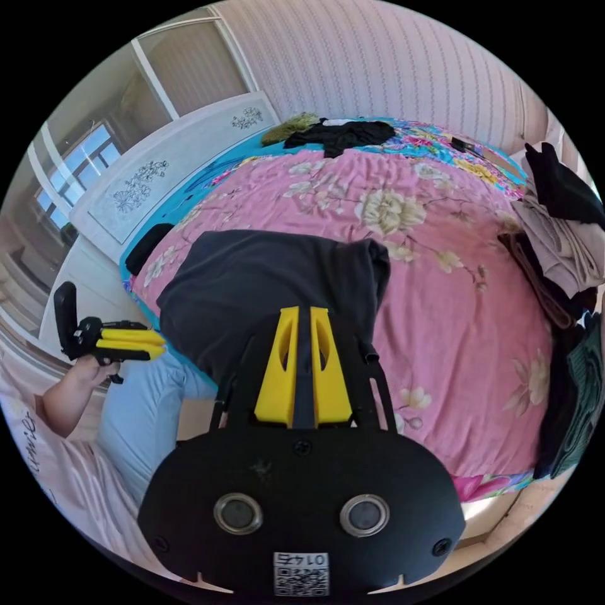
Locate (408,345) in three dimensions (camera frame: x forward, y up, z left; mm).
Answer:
(200, -46, -134)

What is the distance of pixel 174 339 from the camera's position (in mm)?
340

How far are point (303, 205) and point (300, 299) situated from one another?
0.273 metres

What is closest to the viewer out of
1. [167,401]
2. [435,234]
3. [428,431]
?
[428,431]

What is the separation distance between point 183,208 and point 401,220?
3.056ft

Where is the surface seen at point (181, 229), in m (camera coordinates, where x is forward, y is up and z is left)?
(0.517, 0.288, 0.440)

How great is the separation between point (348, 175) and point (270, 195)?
0.236 meters

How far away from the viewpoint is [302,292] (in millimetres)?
272

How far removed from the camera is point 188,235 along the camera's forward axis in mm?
469

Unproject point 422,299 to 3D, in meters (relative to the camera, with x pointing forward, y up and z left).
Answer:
(0.219, 0.013, -0.171)

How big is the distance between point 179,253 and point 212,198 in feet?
1.063

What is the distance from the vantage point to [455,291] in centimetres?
20.8

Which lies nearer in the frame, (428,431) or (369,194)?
(428,431)

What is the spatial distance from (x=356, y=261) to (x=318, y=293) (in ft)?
0.242

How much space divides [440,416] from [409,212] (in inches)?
14.83

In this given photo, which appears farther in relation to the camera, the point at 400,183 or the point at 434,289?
the point at 400,183

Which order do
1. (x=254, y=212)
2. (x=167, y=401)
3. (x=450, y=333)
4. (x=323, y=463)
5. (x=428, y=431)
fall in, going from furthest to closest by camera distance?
(x=254, y=212), (x=167, y=401), (x=450, y=333), (x=428, y=431), (x=323, y=463)

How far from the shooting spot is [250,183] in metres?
0.527

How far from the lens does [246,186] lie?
523 millimetres

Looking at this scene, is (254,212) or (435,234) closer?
(435,234)

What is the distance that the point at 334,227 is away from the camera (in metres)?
0.337

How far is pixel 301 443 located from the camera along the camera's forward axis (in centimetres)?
4.6

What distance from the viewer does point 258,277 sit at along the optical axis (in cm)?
30.7
